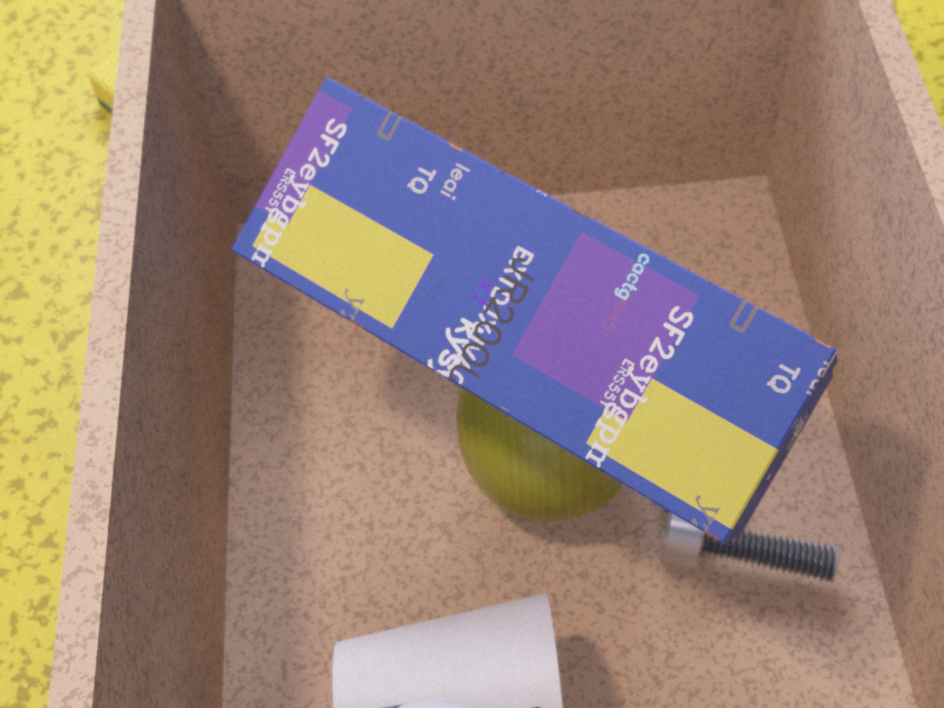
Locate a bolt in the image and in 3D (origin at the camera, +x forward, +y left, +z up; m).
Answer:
(748, 547), at (0.537, -0.113, -0.079)

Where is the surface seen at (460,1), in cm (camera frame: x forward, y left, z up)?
(57.2, 0.5, 15.4)

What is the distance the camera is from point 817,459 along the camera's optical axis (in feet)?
1.91

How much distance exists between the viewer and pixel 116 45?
0.77 m

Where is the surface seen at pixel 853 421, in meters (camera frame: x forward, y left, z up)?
(0.567, -0.165, -0.029)

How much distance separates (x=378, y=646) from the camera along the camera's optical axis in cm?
47.9

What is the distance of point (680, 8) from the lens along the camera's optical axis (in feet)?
1.92

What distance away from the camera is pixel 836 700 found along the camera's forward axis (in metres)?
0.52

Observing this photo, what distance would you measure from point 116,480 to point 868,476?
0.31 m

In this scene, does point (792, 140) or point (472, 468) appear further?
point (792, 140)

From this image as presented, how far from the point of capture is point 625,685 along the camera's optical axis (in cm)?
52.8

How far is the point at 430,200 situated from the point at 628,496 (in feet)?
0.62

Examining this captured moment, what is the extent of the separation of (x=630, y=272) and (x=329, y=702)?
0.733 feet

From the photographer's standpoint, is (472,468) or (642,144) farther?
(642,144)

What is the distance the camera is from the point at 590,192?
680 millimetres

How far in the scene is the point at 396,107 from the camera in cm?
62.0

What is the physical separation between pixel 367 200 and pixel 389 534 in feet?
0.57

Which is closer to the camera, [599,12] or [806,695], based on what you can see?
[806,695]
